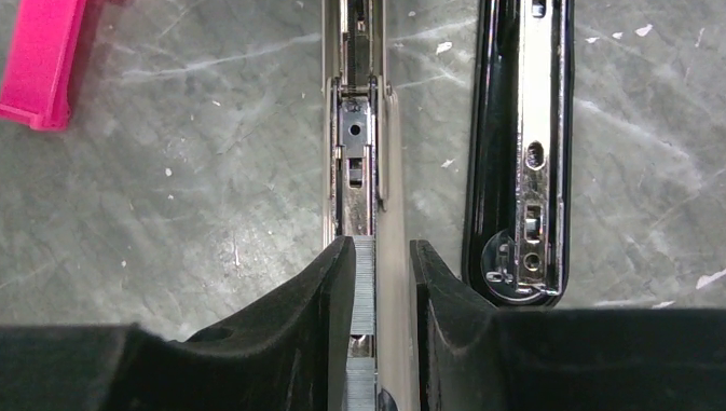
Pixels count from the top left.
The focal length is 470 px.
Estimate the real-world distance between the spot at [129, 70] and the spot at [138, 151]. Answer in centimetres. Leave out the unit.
3.7
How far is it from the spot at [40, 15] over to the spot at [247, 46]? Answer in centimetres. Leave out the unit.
8.6
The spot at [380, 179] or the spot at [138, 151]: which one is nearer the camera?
spot at [380, 179]
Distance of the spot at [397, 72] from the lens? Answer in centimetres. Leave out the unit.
19.6
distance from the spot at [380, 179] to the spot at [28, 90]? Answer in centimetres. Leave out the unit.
15.3
